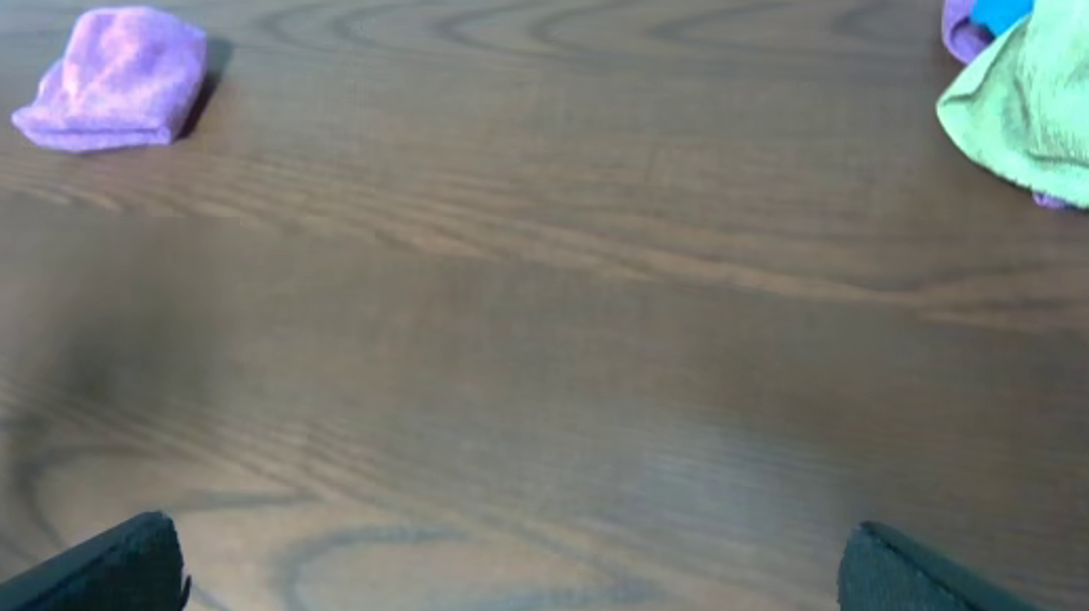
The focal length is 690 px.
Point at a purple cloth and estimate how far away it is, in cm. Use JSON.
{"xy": [119, 87], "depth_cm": 59.3}
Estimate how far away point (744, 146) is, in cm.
46.6
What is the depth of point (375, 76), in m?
0.59
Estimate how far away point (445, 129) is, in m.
0.54
